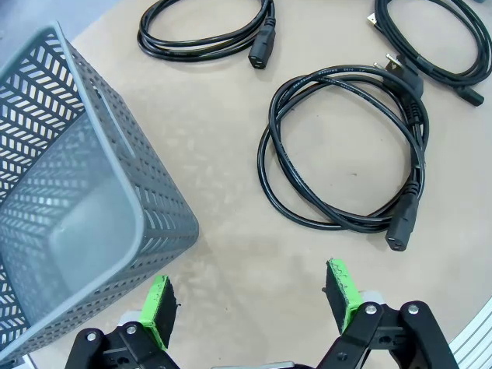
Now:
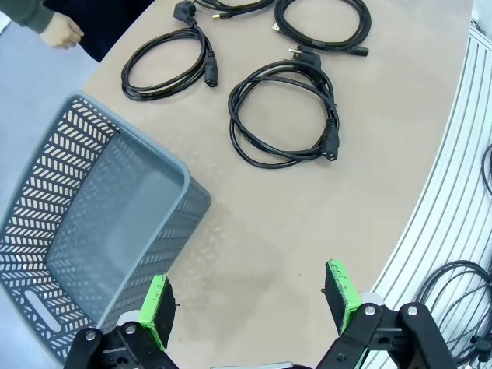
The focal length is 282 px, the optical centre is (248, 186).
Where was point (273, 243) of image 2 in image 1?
[265, 327]
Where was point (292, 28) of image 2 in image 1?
[395, 28]
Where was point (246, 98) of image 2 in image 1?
[301, 102]
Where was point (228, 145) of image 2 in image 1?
[250, 163]
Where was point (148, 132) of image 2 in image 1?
[148, 104]
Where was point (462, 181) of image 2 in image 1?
out of view
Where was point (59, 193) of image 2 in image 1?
[17, 150]
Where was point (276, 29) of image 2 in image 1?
[372, 21]
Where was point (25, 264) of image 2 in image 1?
out of view
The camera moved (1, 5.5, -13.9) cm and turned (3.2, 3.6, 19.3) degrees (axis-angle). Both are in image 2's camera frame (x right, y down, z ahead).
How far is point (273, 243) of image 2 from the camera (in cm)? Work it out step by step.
In image 1: (265, 327)
Lens distortion: too large to triangulate
Estimated depth ~ 36.4 cm
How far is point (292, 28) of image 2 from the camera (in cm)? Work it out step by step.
In image 1: (395, 28)
Lens distortion: too large to triangulate
Estimated depth ~ 39.9 cm
